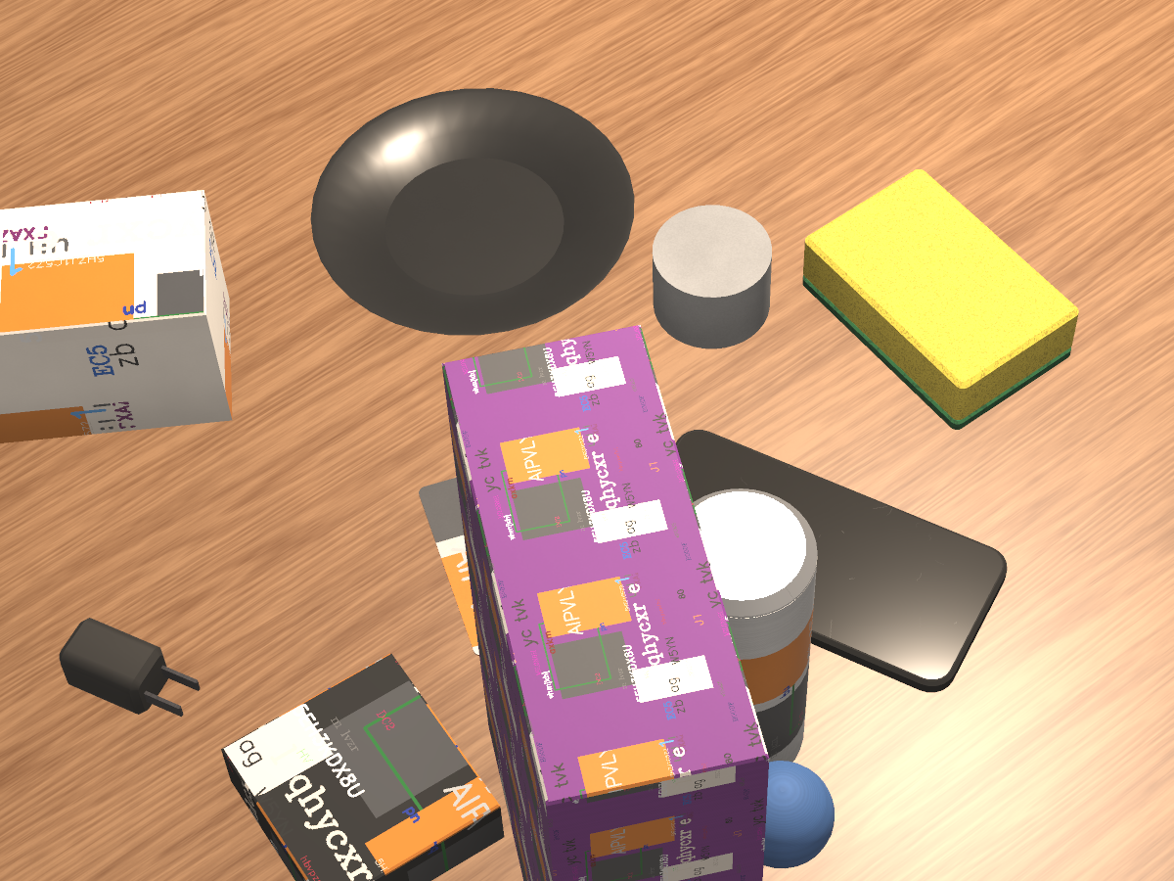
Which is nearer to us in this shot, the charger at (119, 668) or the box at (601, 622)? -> It looks like the box is nearer.
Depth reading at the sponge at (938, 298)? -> Maybe 107.8 centimeters.
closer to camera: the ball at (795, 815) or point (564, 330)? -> The ball at (795, 815), by the look of it.
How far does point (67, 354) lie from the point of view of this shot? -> Its depth is about 104.5 centimeters.
